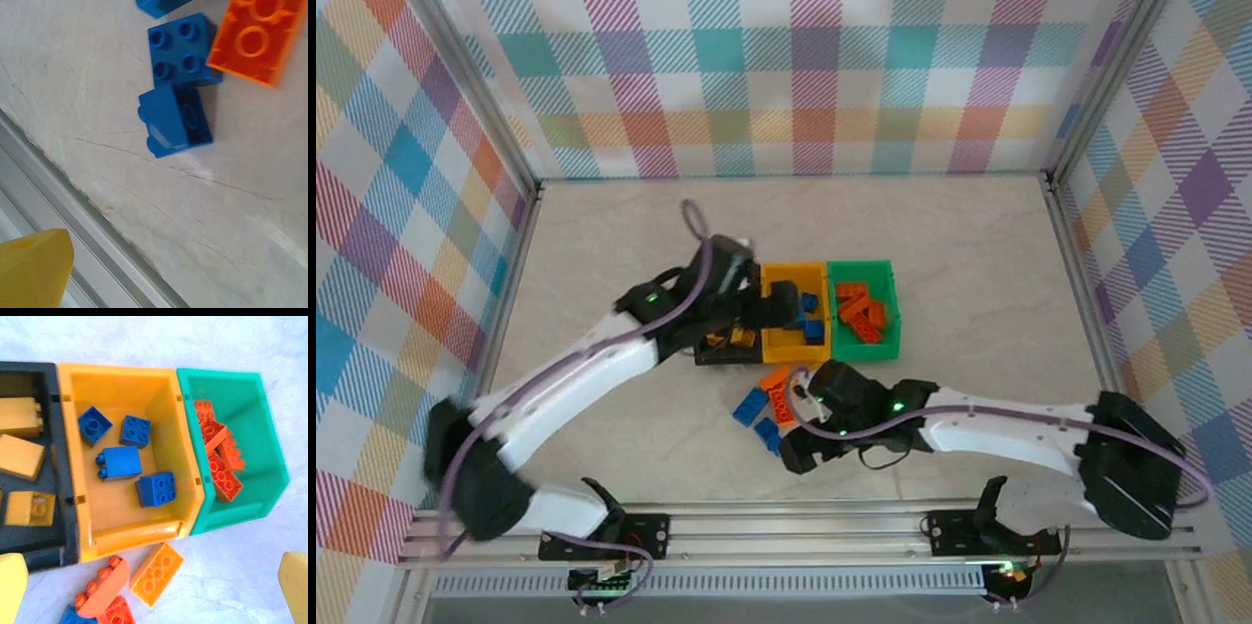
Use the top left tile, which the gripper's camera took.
(1) Advance the TCP 7 cm along its approach direction: would it remain short of the metal rail seen at column 34, row 192? Yes or no?
Solution: Yes
(2) L/R offset to the orange brick seen at column 265, row 18 from the tips?
Solution: Right 2.7 cm
(3) how much further forward from the gripper tips to the orange brick seen at column 265, row 18
Solution: 6.1 cm
(4) Up or down from the gripper's aim in the wrist cam: how far to the orange brick seen at column 265, row 18?
Solution: Up 6.4 cm
(5) In this wrist-cam shot, is the metal rail seen at column 34, row 192 right of the fingers? Yes or no?
Solution: No
